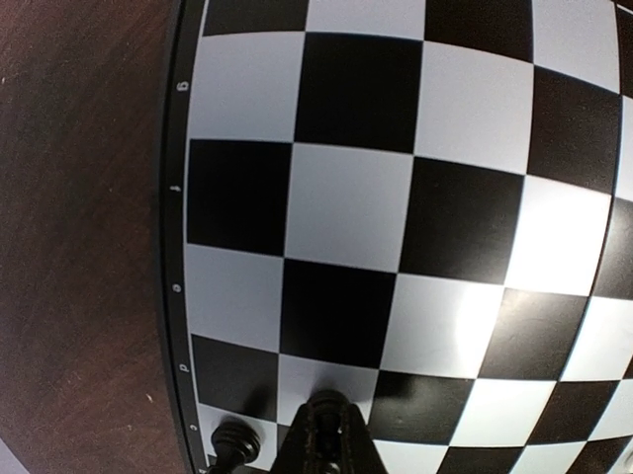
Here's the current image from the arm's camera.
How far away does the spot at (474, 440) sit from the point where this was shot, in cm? 9.8 cm.
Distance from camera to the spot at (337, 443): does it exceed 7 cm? Yes.
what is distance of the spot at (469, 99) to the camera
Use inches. 3.0 in.
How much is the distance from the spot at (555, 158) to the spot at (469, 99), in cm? 2.9 cm.
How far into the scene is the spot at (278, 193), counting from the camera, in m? 0.089 m.
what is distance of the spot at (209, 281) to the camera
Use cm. 9.9 cm.
